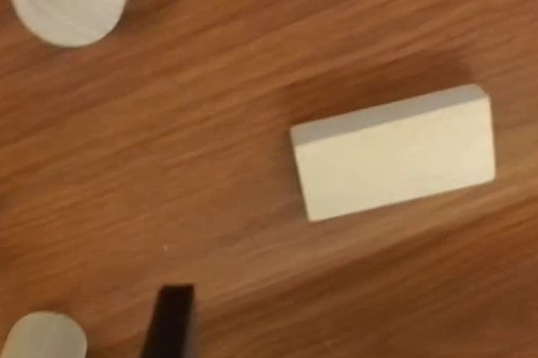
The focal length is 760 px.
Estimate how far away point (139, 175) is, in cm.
25.4
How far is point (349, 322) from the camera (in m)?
0.29
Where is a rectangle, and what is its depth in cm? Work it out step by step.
Position in the image: (395, 153)
Edges: (299, 175), (492, 129)
Apparent size = sqrt((492 - 299)^2 + (175 - 129)^2) = 198 px
Physical size: about 6.1 cm
Depth = focal length * physical size / apparent size = 760 * 6.1 / 198 = 23.4 cm
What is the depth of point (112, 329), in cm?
28.6
